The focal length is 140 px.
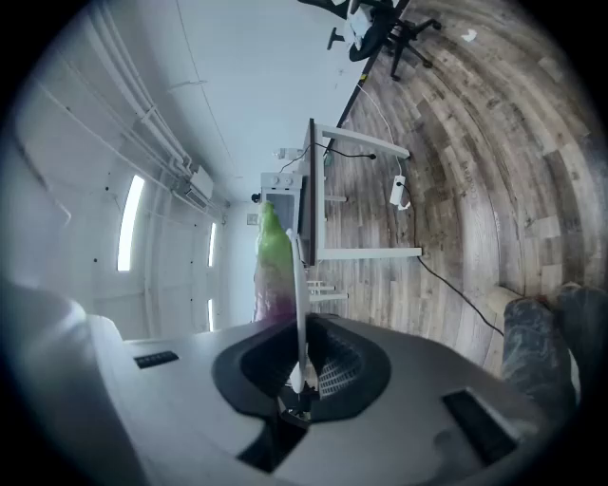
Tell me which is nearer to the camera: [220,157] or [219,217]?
[220,157]

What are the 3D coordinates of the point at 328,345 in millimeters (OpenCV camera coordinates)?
(14, 66, 77)

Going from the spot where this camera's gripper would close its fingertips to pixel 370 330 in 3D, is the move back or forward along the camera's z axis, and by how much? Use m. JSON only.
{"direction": "back", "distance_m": 0.033}

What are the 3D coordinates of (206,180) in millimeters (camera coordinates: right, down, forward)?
(-2433, -1463, 2976)

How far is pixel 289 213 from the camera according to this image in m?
0.91

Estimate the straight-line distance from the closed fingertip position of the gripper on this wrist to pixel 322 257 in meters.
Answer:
0.55

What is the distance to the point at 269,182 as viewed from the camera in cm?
76.7

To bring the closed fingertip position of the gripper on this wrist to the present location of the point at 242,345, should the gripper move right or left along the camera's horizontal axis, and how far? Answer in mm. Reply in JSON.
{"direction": "left", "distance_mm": 24}

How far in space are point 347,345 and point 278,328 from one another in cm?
4.2

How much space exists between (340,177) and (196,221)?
392.2 cm

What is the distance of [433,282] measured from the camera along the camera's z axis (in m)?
0.68

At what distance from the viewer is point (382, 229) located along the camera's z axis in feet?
3.93

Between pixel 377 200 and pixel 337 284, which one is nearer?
pixel 377 200

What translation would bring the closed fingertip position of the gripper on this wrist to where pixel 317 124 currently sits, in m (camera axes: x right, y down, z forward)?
(0.077, -0.713, 0.582)

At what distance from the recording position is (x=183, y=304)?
2.85 m

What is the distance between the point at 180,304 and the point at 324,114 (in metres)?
4.94

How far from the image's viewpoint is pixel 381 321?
1.11 metres

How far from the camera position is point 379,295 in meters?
1.19

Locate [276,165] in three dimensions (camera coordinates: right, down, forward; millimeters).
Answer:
(-651, -1705, 3028)

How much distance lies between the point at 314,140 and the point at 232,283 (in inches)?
195.24

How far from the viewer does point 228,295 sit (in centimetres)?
434.7

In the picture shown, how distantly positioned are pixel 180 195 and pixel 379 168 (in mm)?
3555

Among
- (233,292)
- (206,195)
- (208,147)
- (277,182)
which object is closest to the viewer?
(277,182)

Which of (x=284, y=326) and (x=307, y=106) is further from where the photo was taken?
(x=307, y=106)

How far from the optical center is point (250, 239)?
4.80 meters

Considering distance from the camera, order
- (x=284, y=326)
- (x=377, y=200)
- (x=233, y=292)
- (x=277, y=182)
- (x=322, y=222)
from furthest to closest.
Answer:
(x=233, y=292), (x=377, y=200), (x=277, y=182), (x=322, y=222), (x=284, y=326)

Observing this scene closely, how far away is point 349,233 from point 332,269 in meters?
0.79
